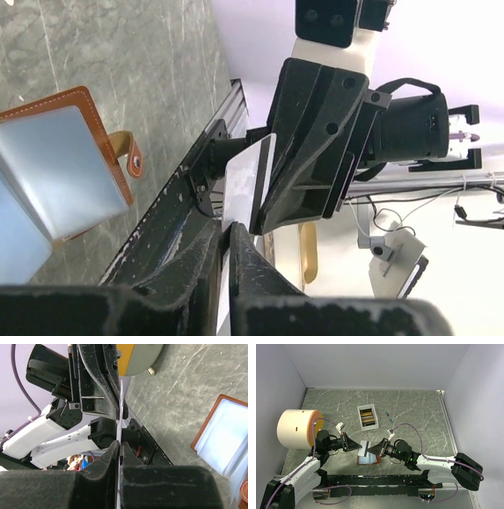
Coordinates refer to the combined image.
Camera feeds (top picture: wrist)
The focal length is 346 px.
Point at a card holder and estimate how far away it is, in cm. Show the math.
Pixel: (44, 175)
Endpoints: (5, 112), (50, 253)
Size in the image = √((50 − 5)² + (253 − 112)²) = 148 px
Real size ≈ 10.0 cm
Depth = focal length × real size ÷ size in the image = 346 × 10.0 ÷ 148 = 23.4 cm
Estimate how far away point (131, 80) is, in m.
0.381
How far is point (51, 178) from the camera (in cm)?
23.5
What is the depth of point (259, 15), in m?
0.709
